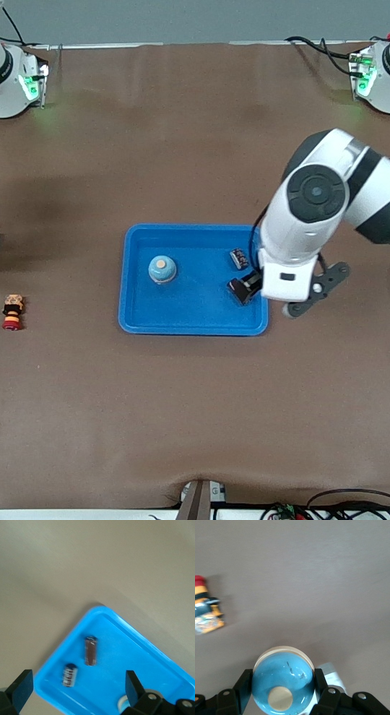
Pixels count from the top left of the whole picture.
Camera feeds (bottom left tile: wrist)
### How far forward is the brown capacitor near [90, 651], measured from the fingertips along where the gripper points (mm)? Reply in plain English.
179 mm along the approach axis.

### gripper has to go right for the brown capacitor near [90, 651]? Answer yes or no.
Yes

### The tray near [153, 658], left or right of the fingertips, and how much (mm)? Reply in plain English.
Something like 165 mm right.

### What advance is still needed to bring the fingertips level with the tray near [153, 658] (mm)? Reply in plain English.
Around 210 mm forward.

